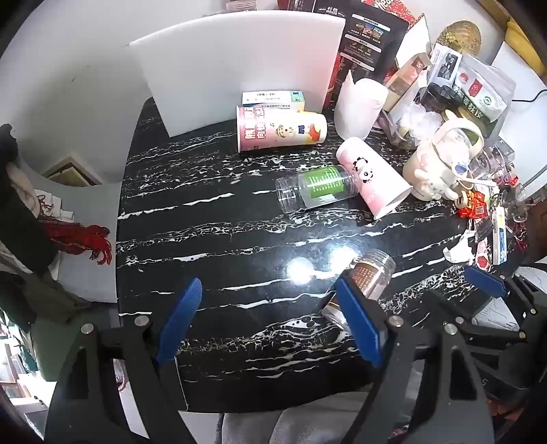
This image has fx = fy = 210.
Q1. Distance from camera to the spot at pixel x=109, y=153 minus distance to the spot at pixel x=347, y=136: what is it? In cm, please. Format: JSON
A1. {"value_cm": 23.9}

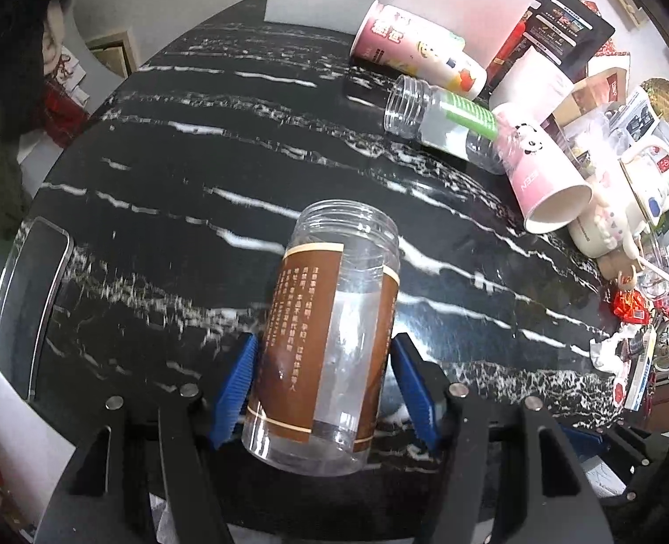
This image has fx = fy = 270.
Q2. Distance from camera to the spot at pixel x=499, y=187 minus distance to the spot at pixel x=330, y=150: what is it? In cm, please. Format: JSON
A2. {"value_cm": 3.7}

